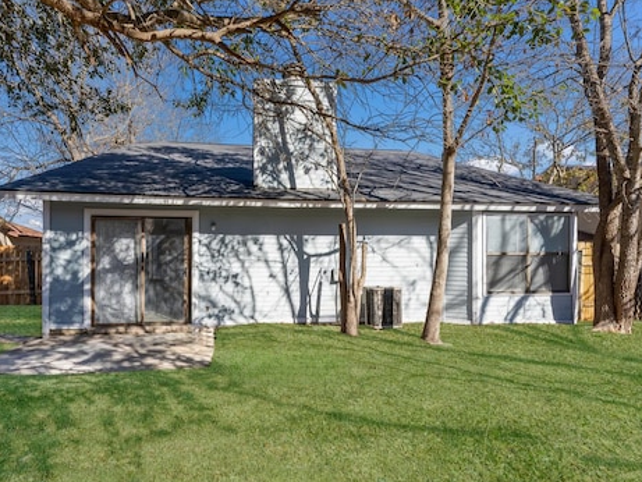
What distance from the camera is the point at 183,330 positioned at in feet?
24.1

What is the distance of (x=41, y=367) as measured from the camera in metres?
4.84

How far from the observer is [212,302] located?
25.7 feet

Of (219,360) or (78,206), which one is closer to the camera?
(219,360)

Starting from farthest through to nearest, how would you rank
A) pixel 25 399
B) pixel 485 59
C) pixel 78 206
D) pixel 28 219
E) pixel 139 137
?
pixel 139 137, pixel 28 219, pixel 78 206, pixel 485 59, pixel 25 399

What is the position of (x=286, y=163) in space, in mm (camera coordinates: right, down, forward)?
(-712, -1497, 8336)

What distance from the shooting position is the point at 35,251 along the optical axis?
12.9m

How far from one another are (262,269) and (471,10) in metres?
5.55

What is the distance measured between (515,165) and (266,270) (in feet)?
54.2

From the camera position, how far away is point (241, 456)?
2.79 m

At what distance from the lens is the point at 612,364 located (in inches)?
222

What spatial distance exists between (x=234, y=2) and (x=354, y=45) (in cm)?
145

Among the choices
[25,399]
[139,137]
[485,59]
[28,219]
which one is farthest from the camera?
[139,137]

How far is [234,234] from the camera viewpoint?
316 inches

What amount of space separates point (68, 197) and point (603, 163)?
951 cm

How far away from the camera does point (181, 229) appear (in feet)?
25.0

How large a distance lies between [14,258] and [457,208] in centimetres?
1262

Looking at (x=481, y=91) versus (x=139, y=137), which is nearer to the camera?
(x=481, y=91)

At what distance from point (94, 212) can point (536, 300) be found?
8.63 m

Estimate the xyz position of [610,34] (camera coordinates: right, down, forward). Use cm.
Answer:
(486, -347, 780)

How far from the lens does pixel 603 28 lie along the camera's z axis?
7846 mm

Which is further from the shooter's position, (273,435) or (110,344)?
(110,344)

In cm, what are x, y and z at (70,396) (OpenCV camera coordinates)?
(-245, 152, 384)
